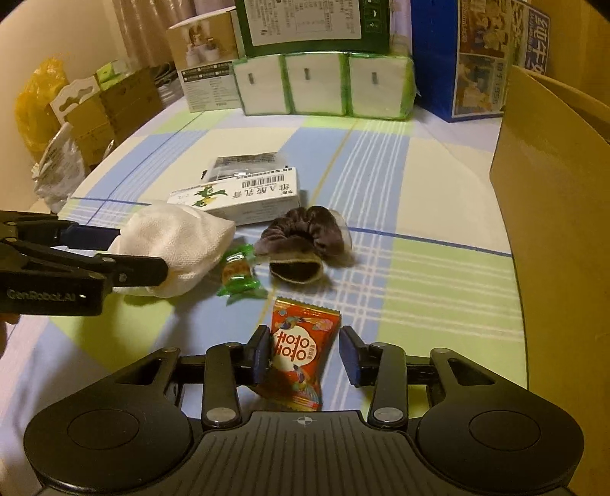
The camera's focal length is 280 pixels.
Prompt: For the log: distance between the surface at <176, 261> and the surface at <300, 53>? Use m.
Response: approx 0.315 m

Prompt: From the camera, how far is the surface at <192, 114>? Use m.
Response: Somewhere near 0.457 m.

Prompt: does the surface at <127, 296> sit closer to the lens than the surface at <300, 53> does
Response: yes

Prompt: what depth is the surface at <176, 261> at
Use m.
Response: Looks like 0.180 m.

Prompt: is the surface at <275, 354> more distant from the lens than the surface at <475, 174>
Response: no

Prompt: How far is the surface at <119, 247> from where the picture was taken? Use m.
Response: Looks like 0.172 m.

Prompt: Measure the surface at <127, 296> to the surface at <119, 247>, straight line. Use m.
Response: 0.061 m

